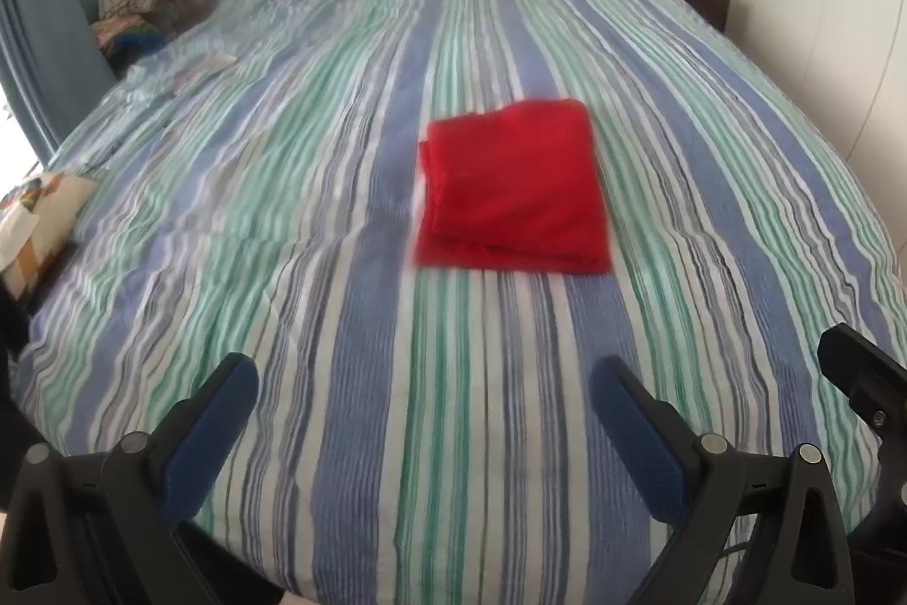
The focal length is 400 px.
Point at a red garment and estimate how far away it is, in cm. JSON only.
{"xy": [514, 190], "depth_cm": 40.6}
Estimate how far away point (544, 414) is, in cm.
26.7
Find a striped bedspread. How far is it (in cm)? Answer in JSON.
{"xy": [361, 397], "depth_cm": 29.3}
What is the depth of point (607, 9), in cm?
80.0
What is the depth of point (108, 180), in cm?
56.8
